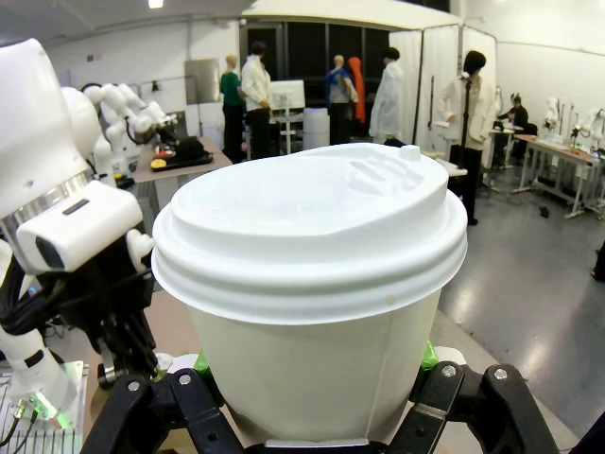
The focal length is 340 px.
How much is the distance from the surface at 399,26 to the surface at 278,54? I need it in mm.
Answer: 2465mm
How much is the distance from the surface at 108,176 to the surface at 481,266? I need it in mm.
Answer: 2812mm
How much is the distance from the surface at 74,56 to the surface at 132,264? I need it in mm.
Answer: 6171mm
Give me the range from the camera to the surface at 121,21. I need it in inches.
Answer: 163.5in
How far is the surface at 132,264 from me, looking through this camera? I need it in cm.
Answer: 24.4cm
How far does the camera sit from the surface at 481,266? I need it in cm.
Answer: 256.9cm
